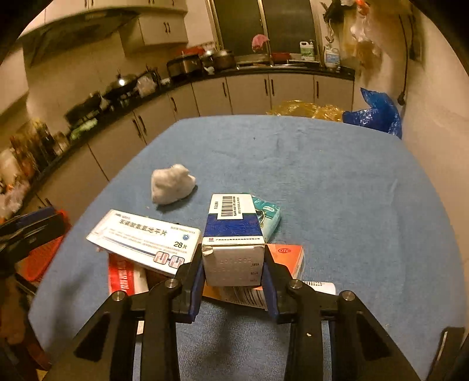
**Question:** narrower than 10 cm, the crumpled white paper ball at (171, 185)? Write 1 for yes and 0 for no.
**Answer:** 1

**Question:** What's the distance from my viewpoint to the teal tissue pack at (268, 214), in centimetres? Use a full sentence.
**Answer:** Relative to the camera, the teal tissue pack at (268, 214) sits at a depth of 19.4 cm.

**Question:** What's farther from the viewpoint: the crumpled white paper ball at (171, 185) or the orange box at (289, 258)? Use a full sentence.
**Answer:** Of the crumpled white paper ball at (171, 185) and the orange box at (289, 258), the more distant from the viewpoint is the crumpled white paper ball.

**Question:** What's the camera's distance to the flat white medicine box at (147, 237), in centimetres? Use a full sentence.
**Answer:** In camera coordinates, the flat white medicine box at (147, 237) has a depth of 14.3 cm.

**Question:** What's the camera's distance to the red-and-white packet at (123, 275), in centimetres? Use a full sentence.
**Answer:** The camera sees the red-and-white packet at (123, 275) at a depth of 14.2 cm.

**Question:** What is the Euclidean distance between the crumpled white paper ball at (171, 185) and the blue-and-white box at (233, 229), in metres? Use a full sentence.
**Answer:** The 3D distance between the crumpled white paper ball at (171, 185) and the blue-and-white box at (233, 229) comes to 0.147 m.

